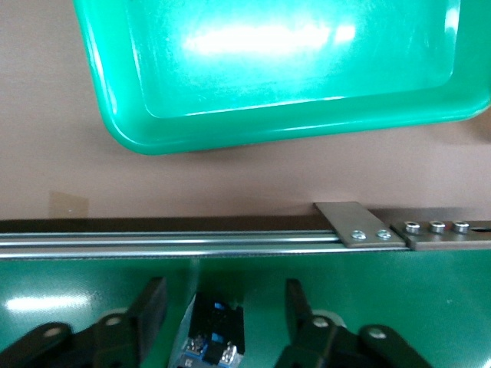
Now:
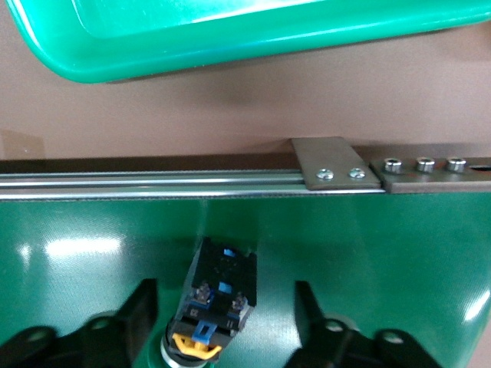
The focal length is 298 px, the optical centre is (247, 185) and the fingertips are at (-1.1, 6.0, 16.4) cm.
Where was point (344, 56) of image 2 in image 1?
[358, 139]
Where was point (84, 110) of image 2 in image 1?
[132, 176]
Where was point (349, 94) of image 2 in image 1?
[362, 167]
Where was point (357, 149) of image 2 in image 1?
[373, 213]
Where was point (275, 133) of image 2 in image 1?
[300, 197]
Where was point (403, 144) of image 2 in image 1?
[407, 208]
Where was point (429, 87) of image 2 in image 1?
[425, 163]
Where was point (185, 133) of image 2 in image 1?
[221, 197]
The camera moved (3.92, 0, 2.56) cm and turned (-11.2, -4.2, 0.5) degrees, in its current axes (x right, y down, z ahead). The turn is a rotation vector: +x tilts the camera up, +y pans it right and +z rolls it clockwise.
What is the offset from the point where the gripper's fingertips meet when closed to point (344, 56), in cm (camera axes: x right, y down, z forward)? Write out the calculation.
Match in image 1: (358, 139)
Lens distortion: small
Corrected for the turn = (358, 139) rotated by (11.2, 4.2, -0.5) degrees = (390, 73)
Shift in x = 390 - 344 = 46 px
Pixels from centre = 390 - 247 = 143 px
Depth = (focal length * move right - pixels from centre * move ahead) / shift = (298 * 3.92 - 143 * 2.56) / 46 = (1168.16 - 366.08) / 46 = 802.08 / 46 = 17.4 cm
Right of the camera = (x - centre x) * depth / focal length = (344 - 247) * 17.4 / 298 = 5.7 cm
Down from the camera = (y - centre y) * depth / focal length = (56 - 185) * 17.4 / 298 = -7.5 cm
From the fingertips = (right, down, depth) - fingertips = (5.7, -7.5, 17.4) - (-1.1, 6.0, 16.4) = (6.8, -13.5, 1.0) cm
Would the fingertips close on that exact spot? no
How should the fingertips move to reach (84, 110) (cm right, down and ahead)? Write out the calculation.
Match in image 1: (132, 176)
Lens distortion: small
Corrected for the turn = (132, 176) rotated by (11.2, 4.2, -0.5) degrees = (154, 118)
Shift in x = 154 - 84 = 70 px
Pixels from centre = 154 - 247 = -93 px
Depth = (focal length * move right - pixels from centre * move ahead) / shift = (298 * 3.92 - (-93) * 2.56) / 70 = (1168.16 - (-238.08)) / 70 = 1406.24 / 70 = 20.1 cm
Right of the camera ≈ -11.2 cm
Down from the camera ≈ -5.1 cm
From the fingertips = (right, down, depth) - fingertips = (-11.2, -5.1, 20.1) - (-1.1, 6.0, 16.4) = (-10.1, -11.1, 3.7) cm
Would the fingertips close on that exact spot? no
